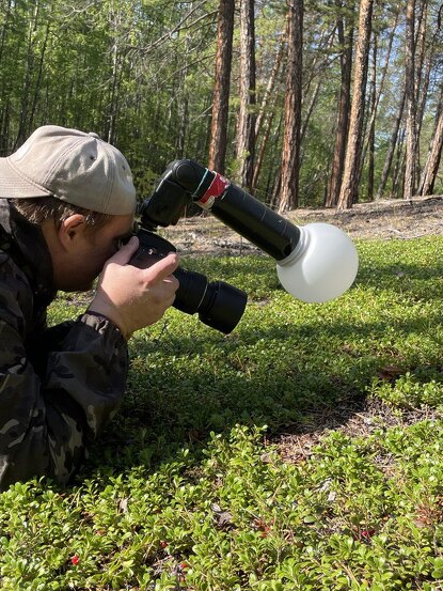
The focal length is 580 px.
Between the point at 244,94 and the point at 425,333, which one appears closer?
the point at 425,333

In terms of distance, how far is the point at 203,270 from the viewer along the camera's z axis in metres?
7.47

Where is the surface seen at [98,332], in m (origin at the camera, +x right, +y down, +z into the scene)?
(-0.48, 0.15, 2.23)

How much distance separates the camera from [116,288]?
2.26 m

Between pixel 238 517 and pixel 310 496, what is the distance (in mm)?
278

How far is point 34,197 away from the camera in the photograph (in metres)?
2.11

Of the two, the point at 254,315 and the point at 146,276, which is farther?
the point at 254,315

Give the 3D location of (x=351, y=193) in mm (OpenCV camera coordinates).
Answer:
(3249, -2546, 14694)

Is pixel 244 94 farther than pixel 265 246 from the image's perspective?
Yes

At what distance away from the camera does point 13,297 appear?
206 centimetres

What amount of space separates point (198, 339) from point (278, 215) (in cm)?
200

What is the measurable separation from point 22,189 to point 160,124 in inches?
1368

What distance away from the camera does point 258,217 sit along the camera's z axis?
2378 mm

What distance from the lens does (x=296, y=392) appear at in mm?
3156

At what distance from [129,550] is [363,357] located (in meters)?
2.17

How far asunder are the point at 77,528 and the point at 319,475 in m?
0.92

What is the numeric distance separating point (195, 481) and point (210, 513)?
0.29 meters

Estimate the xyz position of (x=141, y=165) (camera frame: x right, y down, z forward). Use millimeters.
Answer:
(-3642, -5910, 25953)

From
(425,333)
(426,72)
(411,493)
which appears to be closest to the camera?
(411,493)

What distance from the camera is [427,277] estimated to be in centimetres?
616

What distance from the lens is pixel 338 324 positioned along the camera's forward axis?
452cm

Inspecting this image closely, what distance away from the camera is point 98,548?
1.90 metres

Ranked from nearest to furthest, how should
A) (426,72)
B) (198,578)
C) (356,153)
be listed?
(198,578) → (356,153) → (426,72)
